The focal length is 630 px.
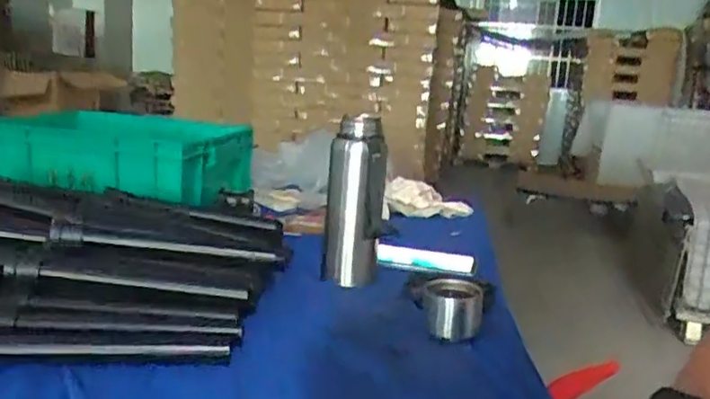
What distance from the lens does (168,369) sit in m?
0.575

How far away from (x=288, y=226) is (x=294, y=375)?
0.513 m

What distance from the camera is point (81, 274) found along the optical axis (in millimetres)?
666

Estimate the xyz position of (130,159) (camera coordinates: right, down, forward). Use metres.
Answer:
(-0.358, -0.064, 1.013)

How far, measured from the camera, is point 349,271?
890mm

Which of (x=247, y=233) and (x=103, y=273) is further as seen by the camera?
(x=247, y=233)

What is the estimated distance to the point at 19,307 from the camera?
0.628 m

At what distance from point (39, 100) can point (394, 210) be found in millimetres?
1135

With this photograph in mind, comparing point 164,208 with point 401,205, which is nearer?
point 164,208

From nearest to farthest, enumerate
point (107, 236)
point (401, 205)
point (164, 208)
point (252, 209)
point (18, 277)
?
point (18, 277) → point (107, 236) → point (164, 208) → point (252, 209) → point (401, 205)

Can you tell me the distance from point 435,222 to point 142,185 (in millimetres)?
585

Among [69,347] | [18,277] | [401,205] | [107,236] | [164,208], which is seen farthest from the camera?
[401,205]

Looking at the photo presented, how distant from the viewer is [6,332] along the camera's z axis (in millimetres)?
594

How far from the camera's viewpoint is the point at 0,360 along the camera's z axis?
55.9 cm

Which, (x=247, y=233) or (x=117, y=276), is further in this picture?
(x=247, y=233)

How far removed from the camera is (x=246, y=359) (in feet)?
1.997

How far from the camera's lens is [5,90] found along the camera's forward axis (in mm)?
1727

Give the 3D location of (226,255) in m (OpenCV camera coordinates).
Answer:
(-0.150, 0.066, 0.744)

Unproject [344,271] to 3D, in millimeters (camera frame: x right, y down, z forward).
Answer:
(-15, 102, 894)

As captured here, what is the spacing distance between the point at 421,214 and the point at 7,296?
0.845m

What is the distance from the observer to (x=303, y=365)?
24.71 inches

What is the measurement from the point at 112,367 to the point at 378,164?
1.422ft

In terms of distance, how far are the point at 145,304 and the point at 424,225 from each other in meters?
0.728
